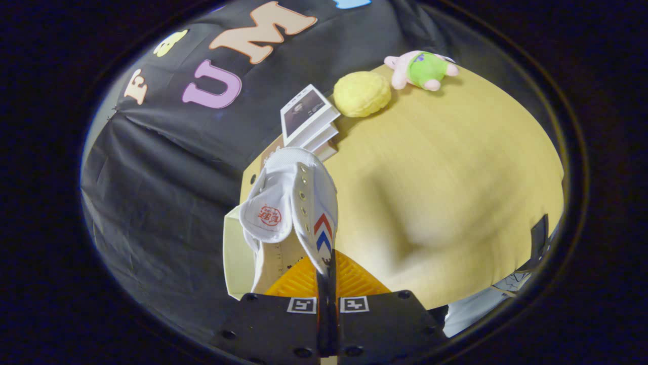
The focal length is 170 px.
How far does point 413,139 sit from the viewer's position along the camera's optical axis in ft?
1.042

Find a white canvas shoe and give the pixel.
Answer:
(291, 203)

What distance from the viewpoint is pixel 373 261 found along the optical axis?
0.288 m

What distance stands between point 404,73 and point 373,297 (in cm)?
50.2

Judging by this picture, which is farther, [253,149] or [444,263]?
[253,149]

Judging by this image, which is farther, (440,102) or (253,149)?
(253,149)

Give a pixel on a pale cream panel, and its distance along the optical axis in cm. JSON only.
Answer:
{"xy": [235, 253], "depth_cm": 37.9}

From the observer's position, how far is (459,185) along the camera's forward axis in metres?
0.231

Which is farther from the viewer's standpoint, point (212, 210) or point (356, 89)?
point (212, 210)

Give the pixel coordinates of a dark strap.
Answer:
(539, 238)

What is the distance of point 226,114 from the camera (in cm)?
71.8

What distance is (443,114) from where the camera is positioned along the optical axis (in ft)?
0.903

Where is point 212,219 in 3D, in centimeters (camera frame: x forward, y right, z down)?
(80.4, -68.6, 21.0)

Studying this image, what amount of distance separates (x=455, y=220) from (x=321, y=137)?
38.2 centimetres

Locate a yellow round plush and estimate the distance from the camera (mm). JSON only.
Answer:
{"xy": [362, 93], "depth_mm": 339}

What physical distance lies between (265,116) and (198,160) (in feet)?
1.848

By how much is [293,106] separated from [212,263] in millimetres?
967

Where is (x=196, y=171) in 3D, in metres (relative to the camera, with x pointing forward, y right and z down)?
(0.813, -0.843, -0.127)

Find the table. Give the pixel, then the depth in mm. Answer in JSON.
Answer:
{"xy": [445, 167], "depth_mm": 257}

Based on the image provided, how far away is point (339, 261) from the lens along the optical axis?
12.3 cm

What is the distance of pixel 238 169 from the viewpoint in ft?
3.537

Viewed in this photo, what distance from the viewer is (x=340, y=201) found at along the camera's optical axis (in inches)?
15.51

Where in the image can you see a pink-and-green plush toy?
(422, 69)
